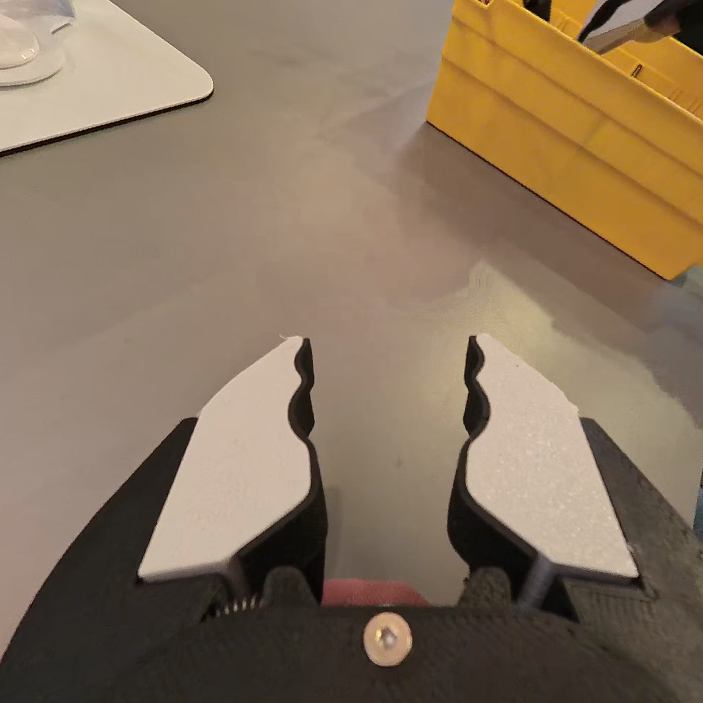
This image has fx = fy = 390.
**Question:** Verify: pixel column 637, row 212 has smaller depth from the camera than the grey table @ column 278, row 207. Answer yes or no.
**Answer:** No

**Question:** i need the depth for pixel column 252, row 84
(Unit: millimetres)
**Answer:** 327

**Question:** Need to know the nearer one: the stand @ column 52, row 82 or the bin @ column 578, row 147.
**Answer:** stand

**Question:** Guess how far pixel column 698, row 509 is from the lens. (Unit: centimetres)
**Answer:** 27.9

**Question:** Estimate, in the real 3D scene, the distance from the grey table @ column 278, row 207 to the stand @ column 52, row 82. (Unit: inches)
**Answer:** 6.0

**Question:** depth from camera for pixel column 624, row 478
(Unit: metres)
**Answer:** 0.069

